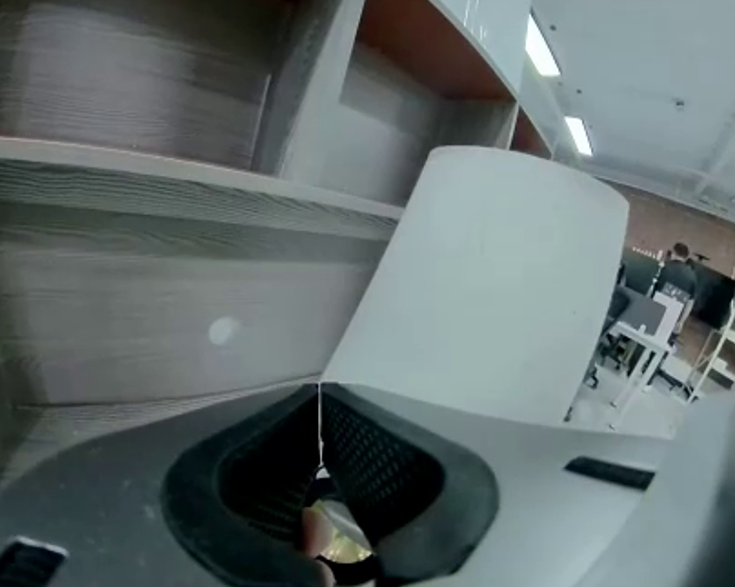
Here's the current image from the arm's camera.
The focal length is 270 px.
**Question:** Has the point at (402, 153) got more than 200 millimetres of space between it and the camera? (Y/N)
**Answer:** Y

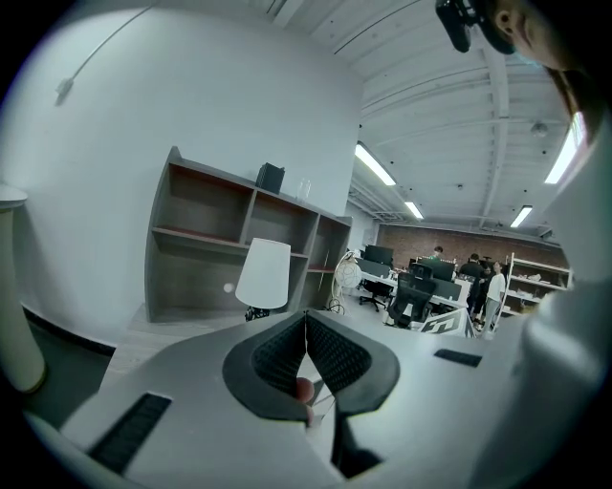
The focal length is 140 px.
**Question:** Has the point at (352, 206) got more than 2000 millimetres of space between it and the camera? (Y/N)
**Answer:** Y

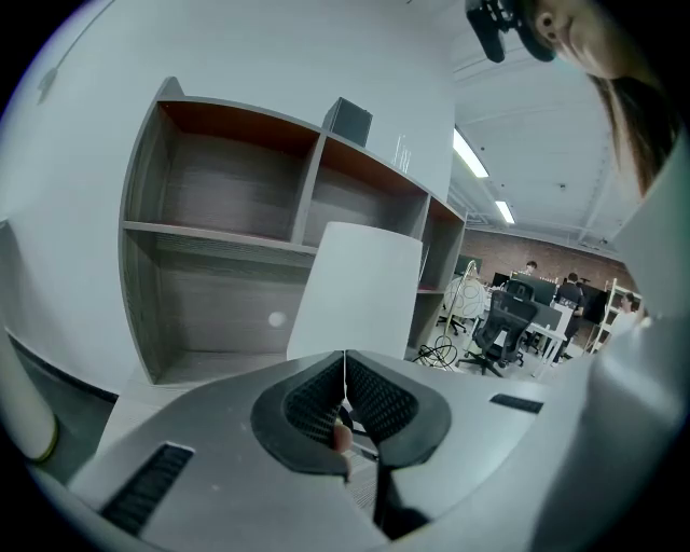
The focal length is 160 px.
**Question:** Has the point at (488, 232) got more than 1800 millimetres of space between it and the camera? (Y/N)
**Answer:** Y

